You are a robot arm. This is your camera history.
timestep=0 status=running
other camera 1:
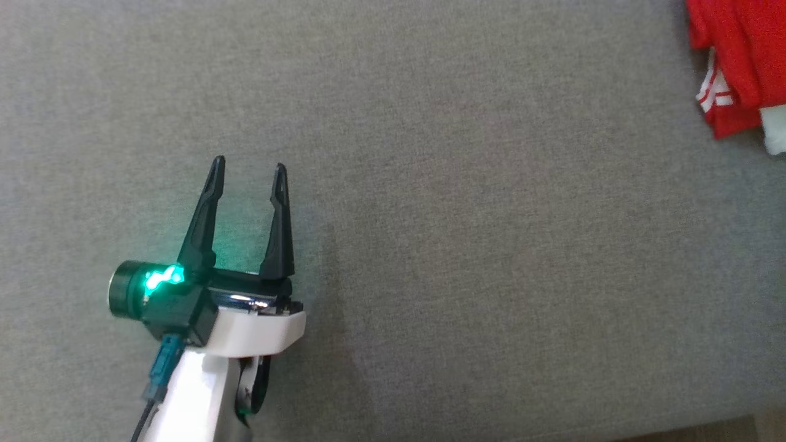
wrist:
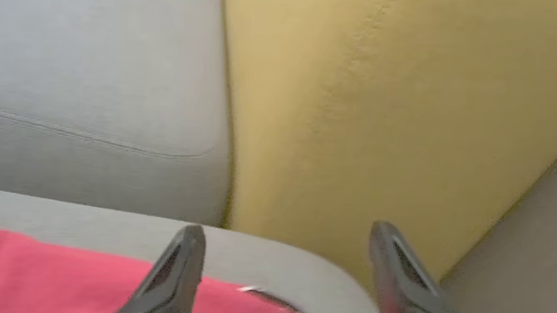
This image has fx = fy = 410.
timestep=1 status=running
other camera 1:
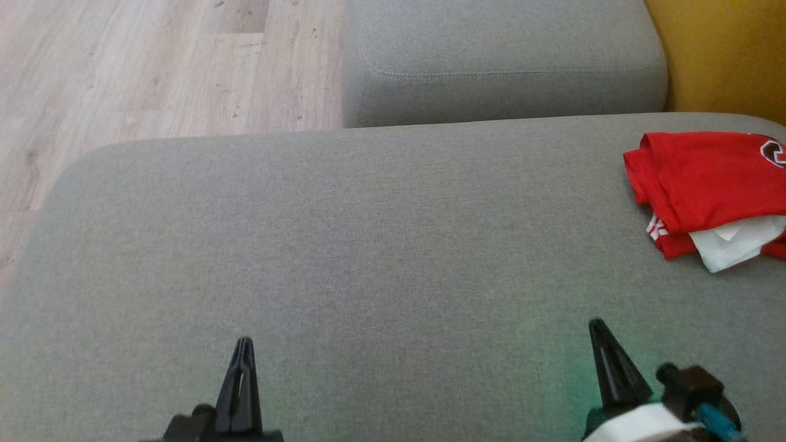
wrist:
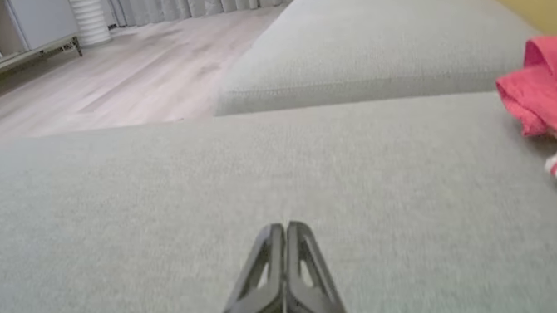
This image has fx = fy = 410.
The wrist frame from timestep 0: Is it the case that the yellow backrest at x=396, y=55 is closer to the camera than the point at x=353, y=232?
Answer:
yes
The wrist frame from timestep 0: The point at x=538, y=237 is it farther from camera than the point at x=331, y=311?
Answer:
yes
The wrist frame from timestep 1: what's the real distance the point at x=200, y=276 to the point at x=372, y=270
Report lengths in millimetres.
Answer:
approx. 91 mm
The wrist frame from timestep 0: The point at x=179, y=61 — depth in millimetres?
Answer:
approx. 654 mm
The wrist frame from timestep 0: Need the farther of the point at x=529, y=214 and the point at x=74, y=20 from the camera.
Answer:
the point at x=74, y=20
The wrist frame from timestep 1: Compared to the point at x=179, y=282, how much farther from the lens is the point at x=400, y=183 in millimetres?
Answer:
approx. 49 mm
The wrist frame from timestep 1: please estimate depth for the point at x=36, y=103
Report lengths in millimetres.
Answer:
approx. 2066 mm
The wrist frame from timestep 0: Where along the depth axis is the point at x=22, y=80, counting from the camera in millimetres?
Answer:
approx. 441 mm
